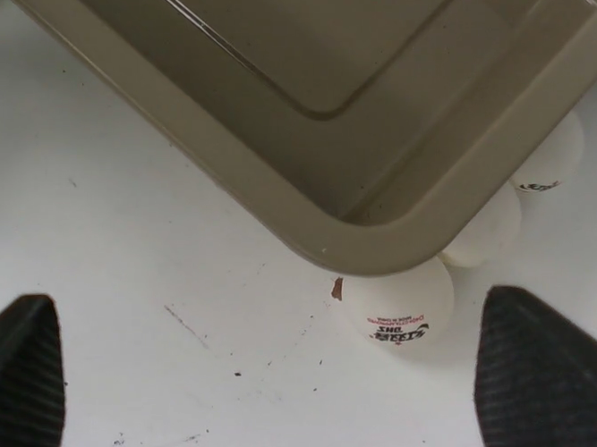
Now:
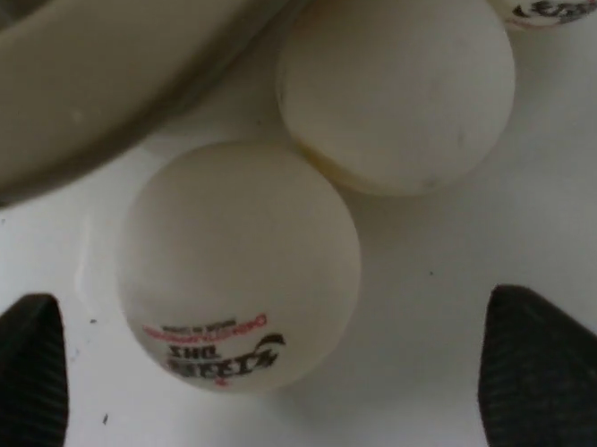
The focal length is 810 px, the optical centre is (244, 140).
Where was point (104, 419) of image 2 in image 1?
[320, 362]
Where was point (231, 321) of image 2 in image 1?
[409, 317]
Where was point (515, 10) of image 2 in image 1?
[521, 186]
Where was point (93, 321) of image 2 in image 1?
[312, 317]
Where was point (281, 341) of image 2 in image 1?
[427, 326]
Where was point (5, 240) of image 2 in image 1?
[266, 275]
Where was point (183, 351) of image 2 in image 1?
[385, 329]
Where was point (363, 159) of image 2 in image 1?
[458, 251]
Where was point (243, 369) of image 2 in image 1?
[410, 337]
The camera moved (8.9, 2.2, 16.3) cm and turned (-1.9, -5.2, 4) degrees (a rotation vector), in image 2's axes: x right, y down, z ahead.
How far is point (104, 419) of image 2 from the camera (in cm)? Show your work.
In image 1: (320, 362)
Lens distortion: small
Without the rotation = (320, 362) rotated by (1.9, 5.2, -4) degrees = (409, 328)
Disparity in x = 409 - 104 = 305 px
Pixels from centre = 409 - 244 = 165 px
Depth = (focal length × move right - pixels from centre × move ahead) / disparity = (810 × 8.9 - 165 × 16.3) / 305 = (7209 - 2689.5) / 305 = 4519.5 / 305 = 14.8 cm
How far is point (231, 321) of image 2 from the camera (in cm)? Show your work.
In image 1: (409, 317)
Lens distortion: small
Without the rotation = (409, 317) rotated by (1.9, 5.2, -4) degrees = (497, 278)
Disparity in x = 497 - 231 = 266 px
Pixels from centre = 497 - 244 = 253 px
Depth = (focal length × move right - pixels from centre × move ahead) / disparity = (810 × 8.9 - 253 × 16.3) / 266 = (7209 - 4123.9) / 266 = 3085.1 / 266 = 11.6 cm
